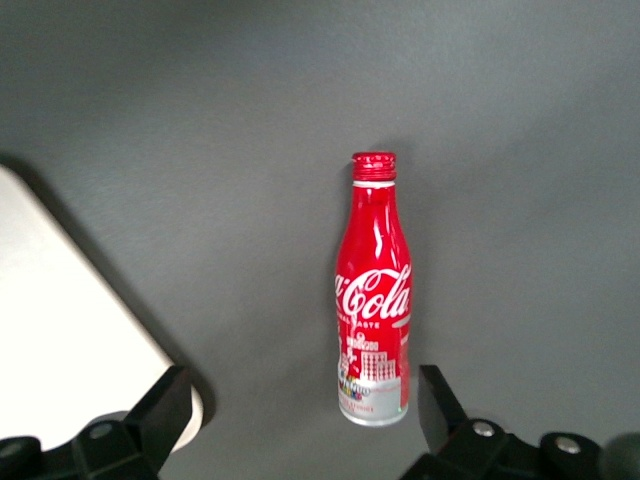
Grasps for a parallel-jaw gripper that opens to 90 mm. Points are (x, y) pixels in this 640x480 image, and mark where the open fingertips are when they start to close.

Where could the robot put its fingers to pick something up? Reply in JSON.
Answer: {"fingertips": [[320, 287], [423, 285]]}

